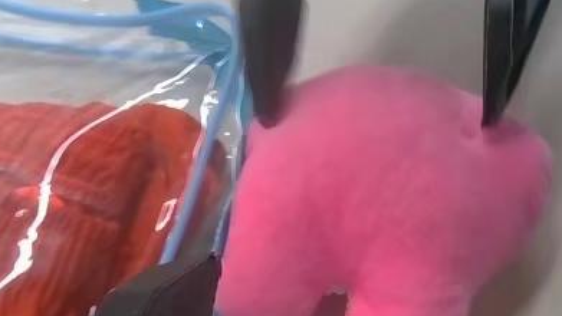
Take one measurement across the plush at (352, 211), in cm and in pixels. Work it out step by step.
True span: about 8.0 cm
Edge pixels: (244, 171), (501, 267)
Span in the image = sqrt((501 - 244)^2 + (267 - 171)^2) = 274 px
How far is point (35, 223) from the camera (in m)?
0.175
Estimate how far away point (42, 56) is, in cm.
26.5
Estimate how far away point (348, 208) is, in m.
0.154
